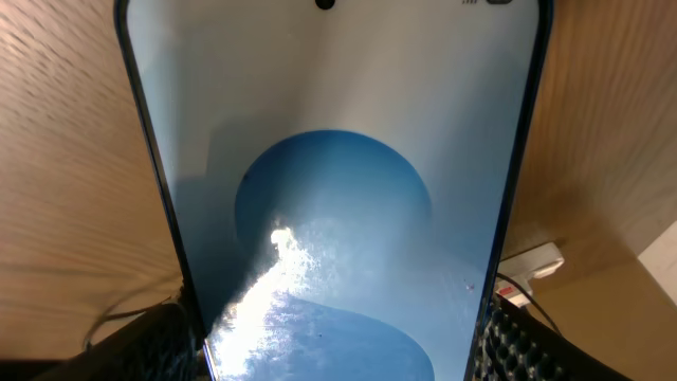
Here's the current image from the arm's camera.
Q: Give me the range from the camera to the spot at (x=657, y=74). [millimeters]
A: 204mm
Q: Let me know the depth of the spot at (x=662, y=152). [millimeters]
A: 305mm
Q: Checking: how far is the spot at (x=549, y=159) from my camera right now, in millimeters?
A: 258mm
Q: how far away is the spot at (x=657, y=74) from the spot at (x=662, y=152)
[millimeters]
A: 145mm
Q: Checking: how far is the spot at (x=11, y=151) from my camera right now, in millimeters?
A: 138mm
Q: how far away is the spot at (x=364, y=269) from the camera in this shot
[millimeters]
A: 83mm
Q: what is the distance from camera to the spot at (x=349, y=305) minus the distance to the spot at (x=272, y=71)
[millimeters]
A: 22mm
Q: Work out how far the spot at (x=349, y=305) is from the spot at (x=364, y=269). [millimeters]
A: 12mm
